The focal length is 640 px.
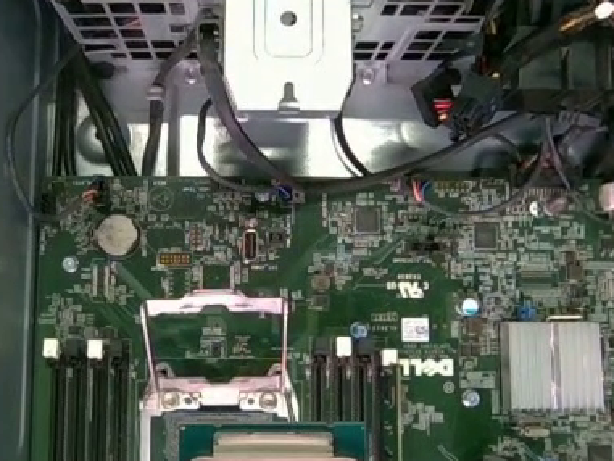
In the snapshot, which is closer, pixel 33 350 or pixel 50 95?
pixel 33 350

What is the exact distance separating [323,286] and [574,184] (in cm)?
13.4

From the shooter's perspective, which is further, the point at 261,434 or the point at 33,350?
the point at 33,350

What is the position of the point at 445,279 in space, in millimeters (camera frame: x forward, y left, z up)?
(321, -67, -24)

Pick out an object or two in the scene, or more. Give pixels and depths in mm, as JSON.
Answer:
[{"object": "cpu cover", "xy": [179, 305], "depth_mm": 305}]

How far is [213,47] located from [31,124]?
10.7cm

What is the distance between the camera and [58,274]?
30.2 cm

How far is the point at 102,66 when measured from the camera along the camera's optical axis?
1.069 ft

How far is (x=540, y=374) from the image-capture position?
309mm

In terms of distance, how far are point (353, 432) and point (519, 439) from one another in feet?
0.626

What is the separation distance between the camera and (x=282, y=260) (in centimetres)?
31.4

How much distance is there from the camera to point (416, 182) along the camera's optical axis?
1.010 feet

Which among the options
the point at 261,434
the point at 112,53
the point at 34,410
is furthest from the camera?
the point at 112,53

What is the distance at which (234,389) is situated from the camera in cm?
29.7

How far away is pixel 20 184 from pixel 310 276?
0.473 ft

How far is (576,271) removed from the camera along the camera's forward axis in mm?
326

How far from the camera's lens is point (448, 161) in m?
0.337

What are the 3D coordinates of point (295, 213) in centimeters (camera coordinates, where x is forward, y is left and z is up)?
(31.8, 0.6, 0.8)
